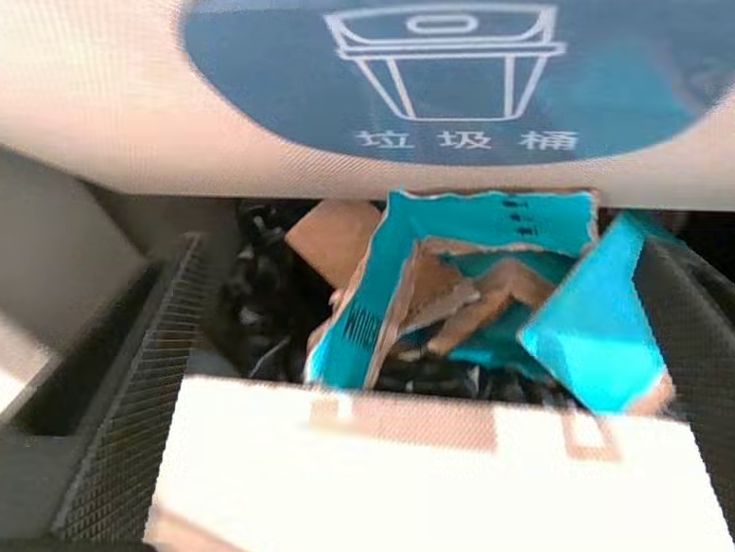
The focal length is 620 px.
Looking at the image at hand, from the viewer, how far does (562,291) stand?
211mm

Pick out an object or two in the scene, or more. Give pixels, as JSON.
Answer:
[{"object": "beige flap-fronted bin", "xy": [47, 102]}, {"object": "torn teal-and-brown cardboard scraps", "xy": [482, 301]}]

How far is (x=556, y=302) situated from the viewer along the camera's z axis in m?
0.21

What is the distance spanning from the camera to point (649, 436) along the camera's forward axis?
0.19 m

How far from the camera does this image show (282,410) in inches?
8.40

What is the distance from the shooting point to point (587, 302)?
209 mm

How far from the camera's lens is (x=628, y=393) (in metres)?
0.21
